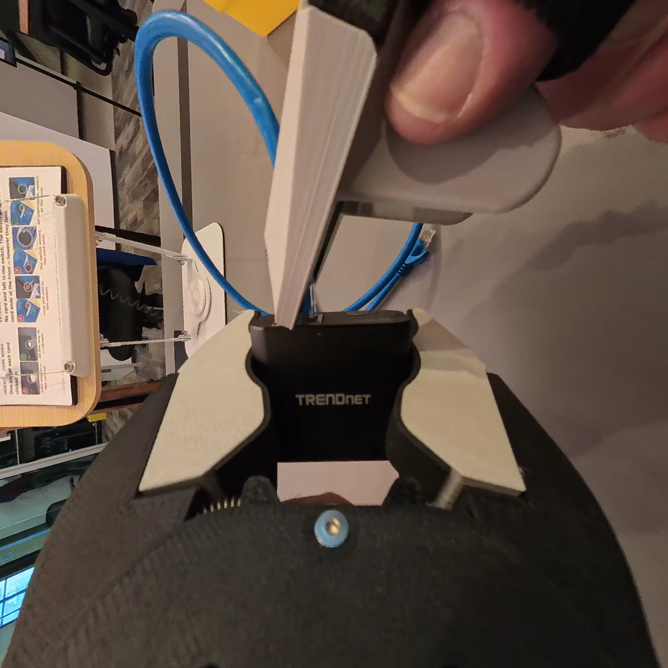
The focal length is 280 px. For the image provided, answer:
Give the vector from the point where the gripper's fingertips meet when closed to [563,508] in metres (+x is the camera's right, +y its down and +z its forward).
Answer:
(0.045, 0.045, -0.088)

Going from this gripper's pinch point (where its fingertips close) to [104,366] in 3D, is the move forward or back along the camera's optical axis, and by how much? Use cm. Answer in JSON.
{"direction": "forward", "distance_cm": 320.0}

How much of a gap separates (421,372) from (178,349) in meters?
0.609

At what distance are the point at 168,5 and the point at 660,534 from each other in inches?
37.39

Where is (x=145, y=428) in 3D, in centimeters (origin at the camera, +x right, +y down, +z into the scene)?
(-4.8, 2.4, 7.1)

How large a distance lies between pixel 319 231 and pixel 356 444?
0.072 meters

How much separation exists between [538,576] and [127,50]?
207.47 inches

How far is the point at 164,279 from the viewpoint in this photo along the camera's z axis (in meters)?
0.622

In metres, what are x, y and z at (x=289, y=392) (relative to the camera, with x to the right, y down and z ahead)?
(-0.015, 0.020, 0.094)

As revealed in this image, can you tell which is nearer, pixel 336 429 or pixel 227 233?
pixel 336 429

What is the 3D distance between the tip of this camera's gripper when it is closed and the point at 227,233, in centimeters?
34.9

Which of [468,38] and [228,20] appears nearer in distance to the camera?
[468,38]

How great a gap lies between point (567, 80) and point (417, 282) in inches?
5.79

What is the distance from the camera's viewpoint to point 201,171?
469 millimetres

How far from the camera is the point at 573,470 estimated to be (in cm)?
6.2

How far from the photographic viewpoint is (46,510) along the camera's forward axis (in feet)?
14.023

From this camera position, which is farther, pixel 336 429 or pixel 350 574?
pixel 336 429

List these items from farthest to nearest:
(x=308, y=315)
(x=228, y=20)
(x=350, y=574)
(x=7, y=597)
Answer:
(x=7, y=597), (x=228, y=20), (x=308, y=315), (x=350, y=574)

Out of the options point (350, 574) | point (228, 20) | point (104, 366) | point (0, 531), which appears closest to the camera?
point (350, 574)

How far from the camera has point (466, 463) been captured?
6.3 centimetres

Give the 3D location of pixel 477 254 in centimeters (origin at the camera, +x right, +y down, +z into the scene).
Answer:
(9.6, -5.3, 18.7)

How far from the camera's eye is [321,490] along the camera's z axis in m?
0.303

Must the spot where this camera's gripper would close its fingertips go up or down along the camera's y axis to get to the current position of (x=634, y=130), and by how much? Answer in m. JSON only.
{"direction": "up", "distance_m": 0.089}

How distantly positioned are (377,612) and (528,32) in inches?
3.49

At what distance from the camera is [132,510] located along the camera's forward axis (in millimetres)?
55

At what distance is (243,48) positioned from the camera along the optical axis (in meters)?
0.366

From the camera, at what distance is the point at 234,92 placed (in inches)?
15.25
